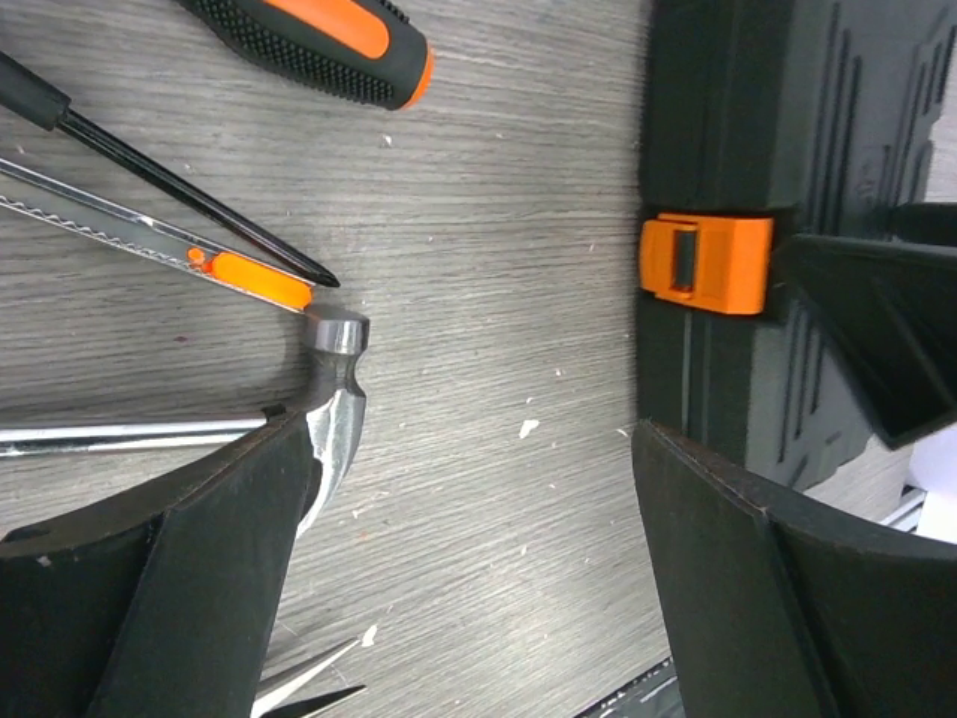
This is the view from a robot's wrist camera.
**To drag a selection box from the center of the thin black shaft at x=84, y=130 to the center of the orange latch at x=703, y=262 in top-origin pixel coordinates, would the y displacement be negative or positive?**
Positive

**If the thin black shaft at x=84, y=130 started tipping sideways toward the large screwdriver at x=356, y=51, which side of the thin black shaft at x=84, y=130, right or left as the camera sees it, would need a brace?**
Right

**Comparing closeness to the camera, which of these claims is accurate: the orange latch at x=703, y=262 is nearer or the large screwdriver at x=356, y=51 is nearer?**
The large screwdriver is nearer

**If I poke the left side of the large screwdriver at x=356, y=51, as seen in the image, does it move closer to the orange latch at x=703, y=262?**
Yes

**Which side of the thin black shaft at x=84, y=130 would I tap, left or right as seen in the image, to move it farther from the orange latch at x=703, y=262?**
Right

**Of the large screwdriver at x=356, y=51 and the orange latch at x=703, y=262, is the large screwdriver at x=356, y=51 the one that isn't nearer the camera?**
No

